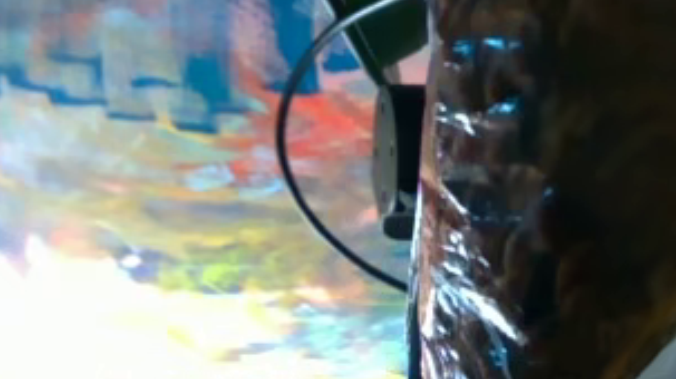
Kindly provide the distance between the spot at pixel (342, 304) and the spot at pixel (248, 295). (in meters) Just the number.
0.20
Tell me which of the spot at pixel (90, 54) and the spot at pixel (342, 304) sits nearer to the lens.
spot at pixel (90, 54)
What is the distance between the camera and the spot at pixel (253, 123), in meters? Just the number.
1.09
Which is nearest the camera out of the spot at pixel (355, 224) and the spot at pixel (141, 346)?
spot at pixel (355, 224)
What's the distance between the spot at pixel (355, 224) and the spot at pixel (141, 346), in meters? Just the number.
0.56
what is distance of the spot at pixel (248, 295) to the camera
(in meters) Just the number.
1.45
